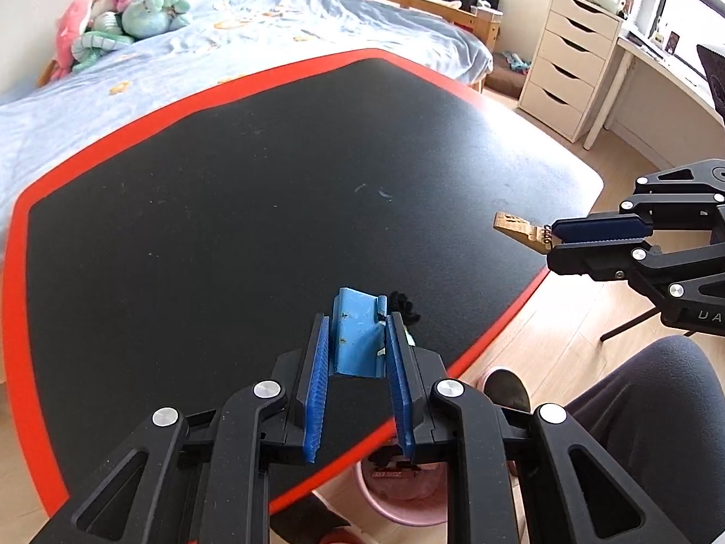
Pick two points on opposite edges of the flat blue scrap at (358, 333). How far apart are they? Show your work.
True size ≈ 3.1 cm
Edges: (356, 377), (360, 291)
Apparent size = √((360 − 356)² + (377 − 291)²) = 86 px
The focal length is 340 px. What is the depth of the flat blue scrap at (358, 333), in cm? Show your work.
Depth = focal length × true size ÷ apparent size = 340 × 3.1 ÷ 86 = 12.3 cm
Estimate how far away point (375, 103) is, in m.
0.437
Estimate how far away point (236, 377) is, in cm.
20.7
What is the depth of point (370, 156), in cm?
36.1
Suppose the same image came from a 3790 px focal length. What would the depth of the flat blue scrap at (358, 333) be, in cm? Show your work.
Depth = focal length × true size ÷ apparent size = 3790 × 3.1 ÷ 86 = 136.6 cm
